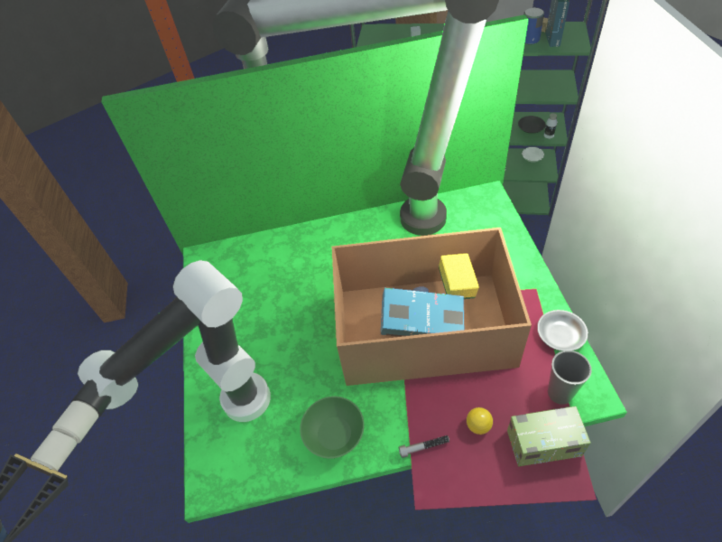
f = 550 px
| the bowl near <332, 427> distance from lens | 1148 mm |
| estimated depth of the bolt near <421, 445> | 1089 mm |
| point <240, 332> depth from viewpoint | 1320 mm |
| depth excess of point <476, 298> over the ball near <479, 421> | 236 mm |
| distance from camera to point <386, 366> | 1151 mm |
| the sponge near <458, 275> distance from lens | 1183 mm |
| lens-to-point <358, 323> distance | 1300 mm |
| the bolt near <421, 445> to the ball near <479, 421> dist | 124 mm |
